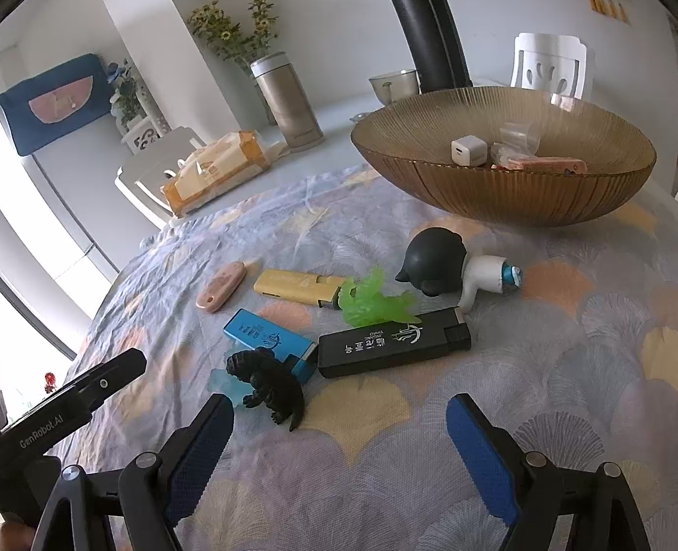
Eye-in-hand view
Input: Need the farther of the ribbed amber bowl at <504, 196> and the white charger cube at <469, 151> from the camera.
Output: The white charger cube is further away.
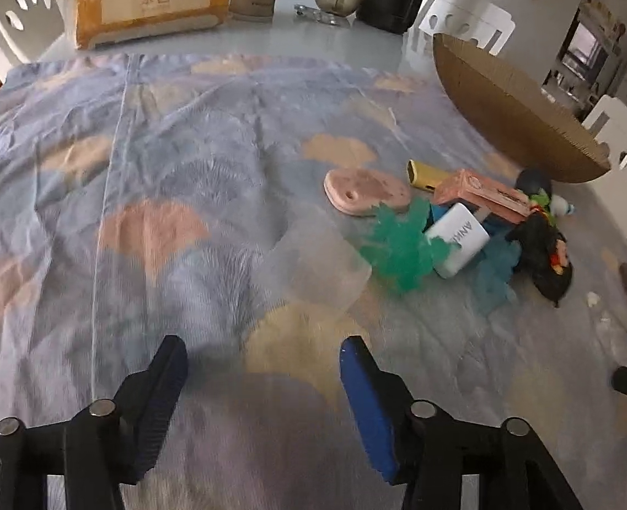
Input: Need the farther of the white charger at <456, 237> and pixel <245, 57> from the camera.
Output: Pixel <245, 57> is further away.
